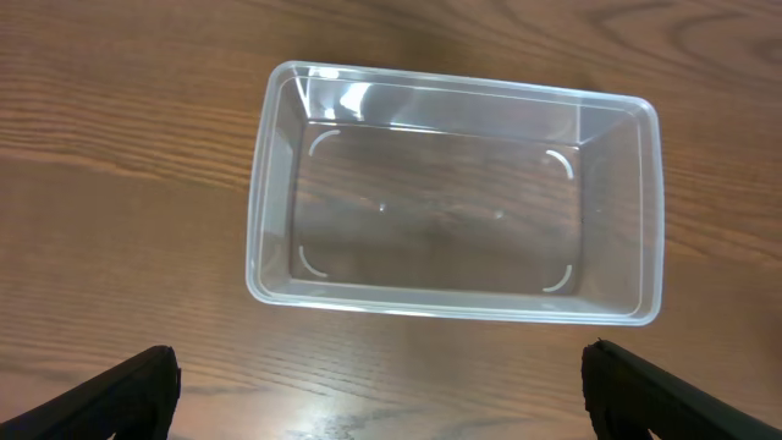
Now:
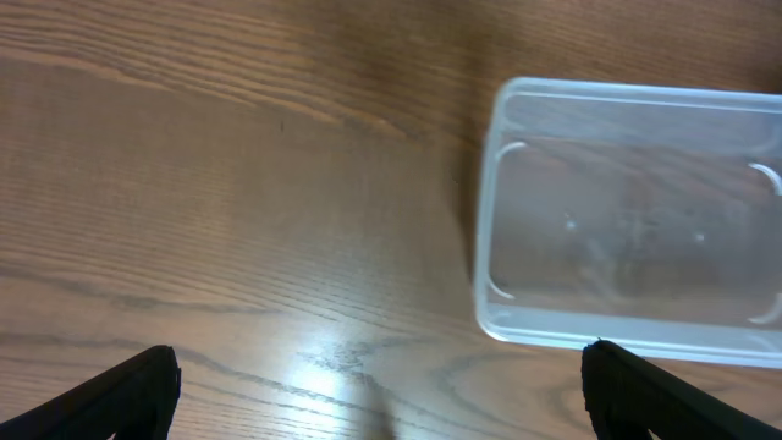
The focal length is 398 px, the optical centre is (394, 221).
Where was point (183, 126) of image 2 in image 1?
[174, 212]
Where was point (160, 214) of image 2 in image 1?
[150, 298]
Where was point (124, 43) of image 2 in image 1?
[119, 139]
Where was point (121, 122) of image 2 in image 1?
[114, 211]
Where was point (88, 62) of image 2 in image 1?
[85, 158]
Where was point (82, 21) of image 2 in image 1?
[82, 121]
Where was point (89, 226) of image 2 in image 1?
[79, 314]
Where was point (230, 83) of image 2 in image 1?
[218, 170]
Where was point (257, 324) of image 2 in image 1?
[246, 404]
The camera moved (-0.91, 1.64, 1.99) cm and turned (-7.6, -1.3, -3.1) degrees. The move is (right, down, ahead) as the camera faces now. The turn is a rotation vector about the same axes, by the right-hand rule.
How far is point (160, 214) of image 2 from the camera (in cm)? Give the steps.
Same point in image 1: (150, 298)
Lens distortion: small
Without the rotation = (150, 298) rotated by (7.6, 1.3, 3.1) degrees = (163, 231)
Parallax in y = 231 - 214 = 17 px
Pixels from centre = 231 - 221 = 10 px
Depth = (focal length · move down - pixels from centre · move ahead) / parallax = (398 · 1.64 - 10 · 1.99) / 17 = (652.72 - 19.9) / 17 = 632.82 / 17 = 37.2 cm
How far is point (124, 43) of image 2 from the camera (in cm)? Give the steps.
Same point in image 1: (119, 139)
Lens distortion: small
Without the rotation = (119, 139) rotated by (7.6, 1.3, 3.1) degrees = (128, 69)
Parallax in y = 69 - 43 = 26 px
Pixels from centre = 69 - 221 = -152 px
Depth = (focal length · move down - pixels from centre · move ahead) / parallax = (398 · 1.64 - (-152) · 1.99) / 26 = (652.72 - (-302.48)) / 26 = 955.2 / 26 = 36.7 cm
